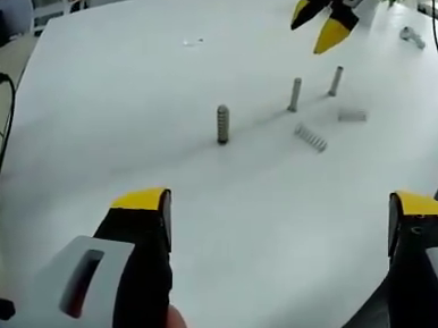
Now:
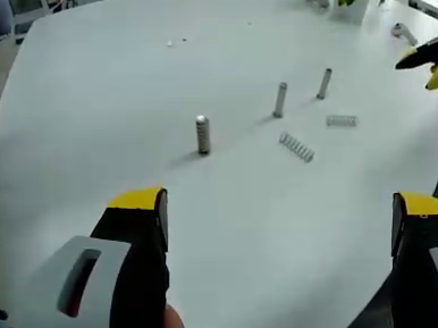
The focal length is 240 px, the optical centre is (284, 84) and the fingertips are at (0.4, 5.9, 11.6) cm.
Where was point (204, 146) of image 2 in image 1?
[223, 136]
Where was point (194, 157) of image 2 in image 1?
[212, 145]
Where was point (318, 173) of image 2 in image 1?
[328, 165]
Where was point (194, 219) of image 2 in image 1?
[210, 204]
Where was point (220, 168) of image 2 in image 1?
[236, 157]
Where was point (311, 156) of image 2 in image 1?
[324, 147]
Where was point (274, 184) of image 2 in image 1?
[288, 172]
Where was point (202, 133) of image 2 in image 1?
[222, 122]
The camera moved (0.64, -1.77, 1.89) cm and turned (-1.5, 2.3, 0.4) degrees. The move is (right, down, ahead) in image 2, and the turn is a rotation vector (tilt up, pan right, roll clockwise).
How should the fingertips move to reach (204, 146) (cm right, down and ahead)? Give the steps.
Same point in image 1: (223, 136)
Lens distortion: too large to triangulate
Estimated depth ≈ 27.7 cm
Right of the camera ≈ -9.8 cm
Down from the camera ≈ 7.6 cm
From the fingertips = (right, down, depth) - fingertips = (-9.8, 7.6, 27.7) - (0.4, 5.9, 11.6) = (-10.2, 1.7, 16.1) cm
Would the fingertips close on that exact spot? no
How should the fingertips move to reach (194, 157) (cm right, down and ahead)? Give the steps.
Same point in image 1: (212, 145)
Lens distortion: too large to triangulate
Estimated depth ≈ 27.8 cm
Right of the camera ≈ -11.3 cm
Down from the camera ≈ 9.1 cm
From the fingertips = (right, down, depth) - fingertips = (-11.3, 9.1, 27.8) - (0.4, 5.9, 11.6) = (-11.7, 3.2, 16.2) cm
Would the fingertips close on that exact spot? no
